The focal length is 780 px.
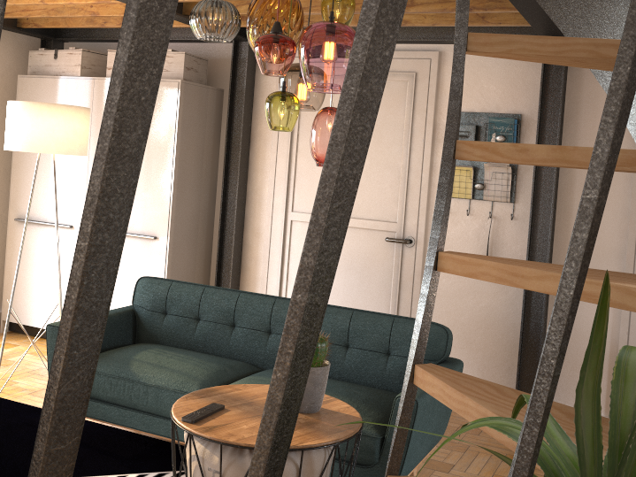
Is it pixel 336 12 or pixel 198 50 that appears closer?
pixel 336 12

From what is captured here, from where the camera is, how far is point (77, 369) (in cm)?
70

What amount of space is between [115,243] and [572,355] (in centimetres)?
465

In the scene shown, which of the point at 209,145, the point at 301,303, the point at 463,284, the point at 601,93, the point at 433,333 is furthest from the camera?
the point at 209,145

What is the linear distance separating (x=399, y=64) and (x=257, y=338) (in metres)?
2.20

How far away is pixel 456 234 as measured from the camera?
519 cm

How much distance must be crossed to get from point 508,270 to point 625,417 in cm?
64

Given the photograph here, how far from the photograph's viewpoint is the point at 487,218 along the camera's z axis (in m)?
5.10

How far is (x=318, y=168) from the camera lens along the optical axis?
556 cm

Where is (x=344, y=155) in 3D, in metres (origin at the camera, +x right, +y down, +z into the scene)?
(0.02, -0.07, 0.61)

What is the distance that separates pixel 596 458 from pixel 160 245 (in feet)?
15.9

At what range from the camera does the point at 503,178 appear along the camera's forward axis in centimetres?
499

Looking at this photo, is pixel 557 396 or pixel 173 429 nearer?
pixel 173 429

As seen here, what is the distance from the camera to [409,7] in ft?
14.1

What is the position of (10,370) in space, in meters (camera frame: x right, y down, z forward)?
(-2.01, 0.86, 5.18)

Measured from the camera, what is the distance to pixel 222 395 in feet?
9.78

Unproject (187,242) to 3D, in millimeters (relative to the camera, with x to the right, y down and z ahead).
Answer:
(-942, 24, 5649)

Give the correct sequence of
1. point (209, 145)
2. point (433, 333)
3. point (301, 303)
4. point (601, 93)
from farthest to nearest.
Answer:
point (209, 145) > point (601, 93) > point (433, 333) > point (301, 303)

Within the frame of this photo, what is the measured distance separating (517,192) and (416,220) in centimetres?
69

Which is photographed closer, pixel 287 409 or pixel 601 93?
pixel 287 409

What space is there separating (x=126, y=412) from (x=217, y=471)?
141 cm

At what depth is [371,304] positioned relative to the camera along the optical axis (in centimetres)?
545

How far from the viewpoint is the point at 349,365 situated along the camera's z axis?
3.94 meters
